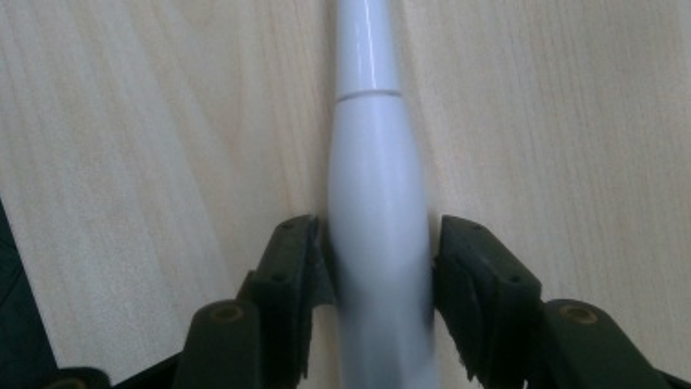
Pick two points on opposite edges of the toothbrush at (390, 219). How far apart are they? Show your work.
True size: about 2.2 cm
Edge pixels: (328, 223), (425, 217)
Apparent size = sqrt((425 - 328)^2 + (223 - 217)^2) = 97 px
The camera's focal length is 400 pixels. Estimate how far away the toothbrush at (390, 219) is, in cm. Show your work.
Distance = focal length * true size / apparent size = 400 * 2.2 / 97 = 9.1 cm
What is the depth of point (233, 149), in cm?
11.0
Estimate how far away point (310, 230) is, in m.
0.089
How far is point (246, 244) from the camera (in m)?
0.114
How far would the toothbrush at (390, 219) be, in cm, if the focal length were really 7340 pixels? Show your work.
Distance = focal length * true size / apparent size = 7340 * 2.2 / 97 = 166.5 cm
